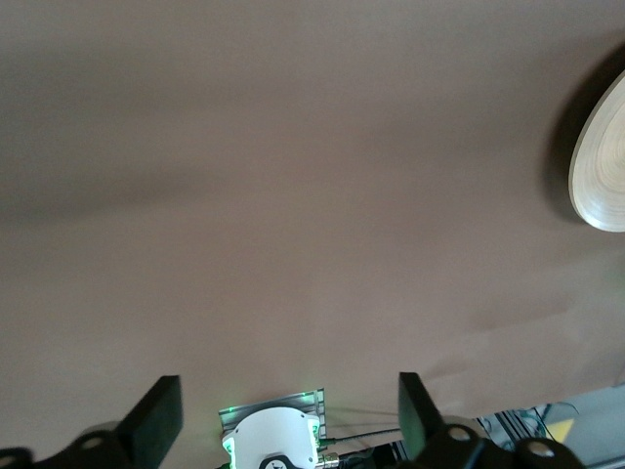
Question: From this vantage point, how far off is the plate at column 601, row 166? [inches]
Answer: 21.2 in

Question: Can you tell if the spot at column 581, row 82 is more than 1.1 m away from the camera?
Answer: no

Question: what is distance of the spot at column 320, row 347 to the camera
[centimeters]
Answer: 64.5 cm

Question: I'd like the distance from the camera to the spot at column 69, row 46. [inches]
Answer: 13.8 in

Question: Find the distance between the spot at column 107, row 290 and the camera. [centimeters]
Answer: 49.6 cm

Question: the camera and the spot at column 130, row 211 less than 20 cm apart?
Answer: no

